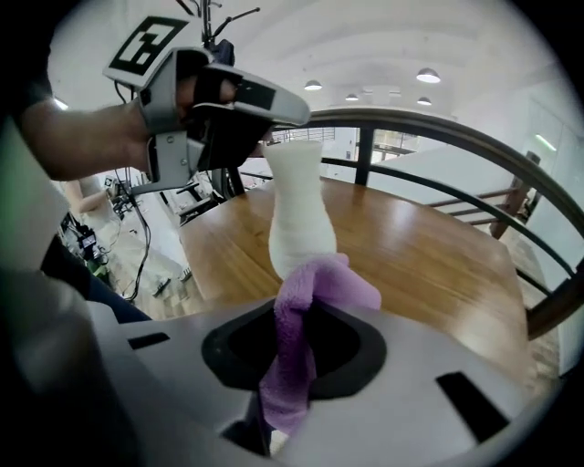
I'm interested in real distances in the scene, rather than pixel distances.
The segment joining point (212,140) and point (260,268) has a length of 0.227 meters.
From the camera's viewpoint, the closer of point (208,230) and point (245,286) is point (245,286).
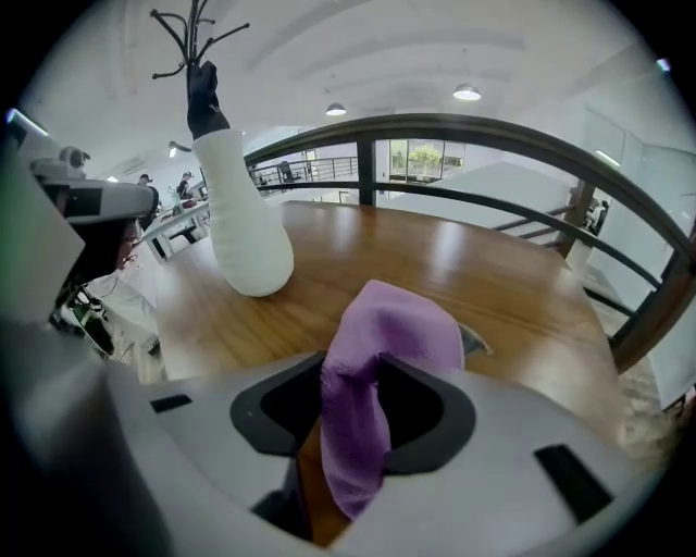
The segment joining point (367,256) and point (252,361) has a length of 0.223 meters.
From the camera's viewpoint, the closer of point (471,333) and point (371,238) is point (471,333).
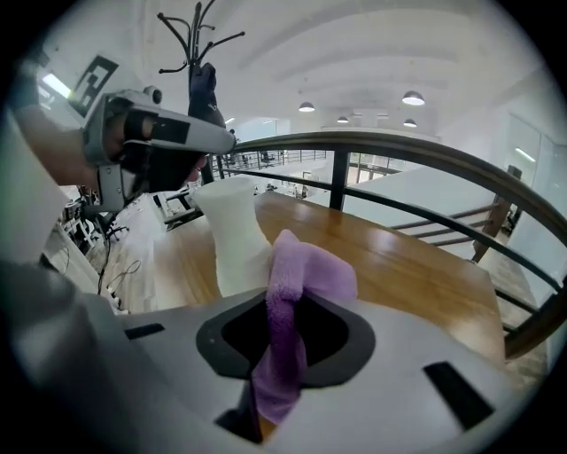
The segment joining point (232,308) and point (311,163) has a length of 5.989 meters.
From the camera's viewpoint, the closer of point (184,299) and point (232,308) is point (232,308).
